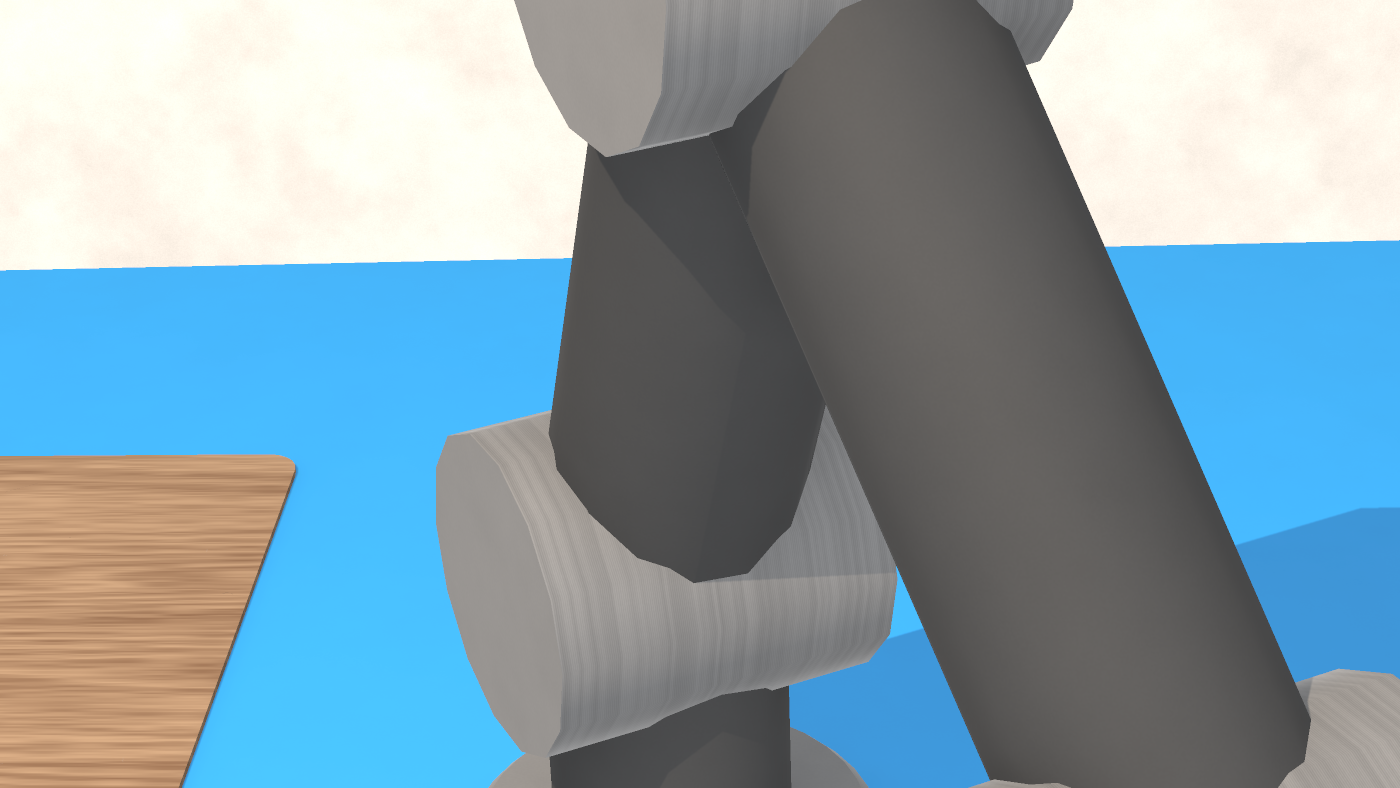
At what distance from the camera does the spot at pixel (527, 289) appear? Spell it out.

One hundred forty-four centimetres

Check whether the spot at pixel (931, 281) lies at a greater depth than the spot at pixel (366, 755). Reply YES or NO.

NO

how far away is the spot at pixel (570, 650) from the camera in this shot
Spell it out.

Eighty-six centimetres

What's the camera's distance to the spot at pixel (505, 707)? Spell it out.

Ninety-two centimetres

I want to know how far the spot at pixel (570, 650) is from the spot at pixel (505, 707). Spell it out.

Seven centimetres

